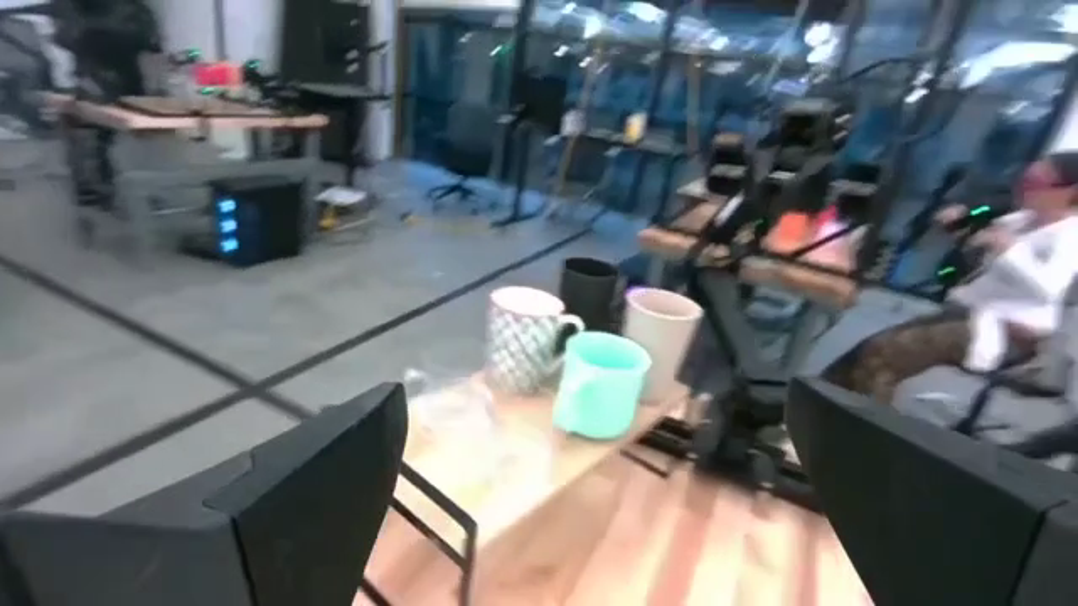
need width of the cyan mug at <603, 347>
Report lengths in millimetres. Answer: 82 millimetres.
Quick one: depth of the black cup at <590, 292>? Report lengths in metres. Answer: 0.671 metres.
